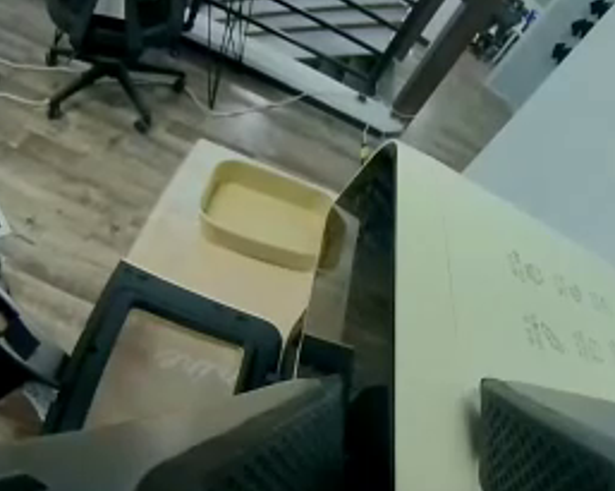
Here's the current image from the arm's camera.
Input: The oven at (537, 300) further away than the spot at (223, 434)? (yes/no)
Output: yes
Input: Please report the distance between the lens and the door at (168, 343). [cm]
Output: 36.0
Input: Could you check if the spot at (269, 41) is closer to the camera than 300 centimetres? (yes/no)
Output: yes
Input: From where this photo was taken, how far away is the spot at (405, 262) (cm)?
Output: 12.6
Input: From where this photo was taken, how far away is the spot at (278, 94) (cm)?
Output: 197.6
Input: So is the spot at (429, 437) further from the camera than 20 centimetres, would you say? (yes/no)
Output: no
